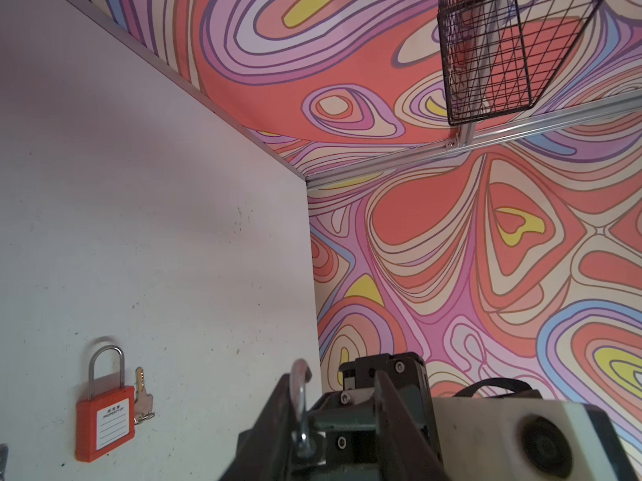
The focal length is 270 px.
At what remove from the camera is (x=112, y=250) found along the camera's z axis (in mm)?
302

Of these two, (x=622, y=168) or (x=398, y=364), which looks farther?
(x=622, y=168)

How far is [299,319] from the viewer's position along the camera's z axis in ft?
2.140

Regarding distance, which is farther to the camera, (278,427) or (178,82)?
(178,82)

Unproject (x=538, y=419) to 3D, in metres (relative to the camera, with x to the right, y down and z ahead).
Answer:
(0.099, 0.077, 0.119)

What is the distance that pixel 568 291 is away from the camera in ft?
1.880

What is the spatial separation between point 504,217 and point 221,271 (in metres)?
0.654

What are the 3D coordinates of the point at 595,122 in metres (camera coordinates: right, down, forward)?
(0.647, -0.261, 0.599)

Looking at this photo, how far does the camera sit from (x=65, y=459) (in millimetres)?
246

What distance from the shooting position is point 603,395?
52.8cm

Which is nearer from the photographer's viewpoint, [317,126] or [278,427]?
[278,427]

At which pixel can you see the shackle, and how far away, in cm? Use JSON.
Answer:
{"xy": [301, 400], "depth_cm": 8.3}

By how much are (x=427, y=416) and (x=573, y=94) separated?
76.5cm

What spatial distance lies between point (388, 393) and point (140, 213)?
35.5 cm

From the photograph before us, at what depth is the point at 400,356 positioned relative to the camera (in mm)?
184

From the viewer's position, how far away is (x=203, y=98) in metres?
0.480

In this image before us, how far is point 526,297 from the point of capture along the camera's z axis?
603 mm

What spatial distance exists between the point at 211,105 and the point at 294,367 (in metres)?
0.520
